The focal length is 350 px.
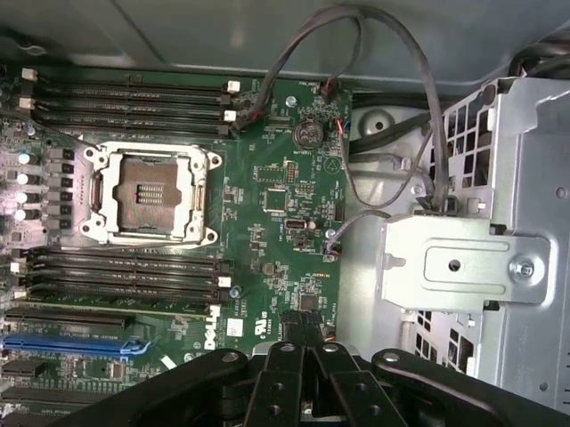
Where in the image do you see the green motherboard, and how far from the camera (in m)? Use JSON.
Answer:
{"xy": [285, 159], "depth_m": 0.258}

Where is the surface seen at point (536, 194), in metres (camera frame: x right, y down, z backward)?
(0.131, -0.012, -0.180)

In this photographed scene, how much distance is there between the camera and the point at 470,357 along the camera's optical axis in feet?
0.626

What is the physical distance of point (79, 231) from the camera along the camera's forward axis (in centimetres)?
26.1

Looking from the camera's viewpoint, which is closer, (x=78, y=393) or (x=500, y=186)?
(x=500, y=186)

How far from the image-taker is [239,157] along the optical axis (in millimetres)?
258

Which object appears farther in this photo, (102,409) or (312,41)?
(312,41)

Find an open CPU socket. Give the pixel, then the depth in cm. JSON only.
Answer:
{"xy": [147, 191], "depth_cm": 25.8}

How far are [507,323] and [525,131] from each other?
101mm

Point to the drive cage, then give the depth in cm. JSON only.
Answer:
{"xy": [499, 195], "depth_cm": 18.1}

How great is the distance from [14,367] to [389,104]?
0.346 metres

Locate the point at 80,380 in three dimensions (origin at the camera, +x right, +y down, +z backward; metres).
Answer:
(-0.155, 0.124, -0.264)

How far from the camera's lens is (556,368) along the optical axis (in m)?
0.184

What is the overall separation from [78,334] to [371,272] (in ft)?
0.753

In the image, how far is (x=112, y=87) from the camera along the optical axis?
0.836 ft

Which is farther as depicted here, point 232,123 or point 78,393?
point 78,393

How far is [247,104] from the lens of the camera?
256 millimetres

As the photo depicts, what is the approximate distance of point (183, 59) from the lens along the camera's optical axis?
9.44 inches

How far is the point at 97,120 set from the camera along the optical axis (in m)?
0.257

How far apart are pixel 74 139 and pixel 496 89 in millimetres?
277
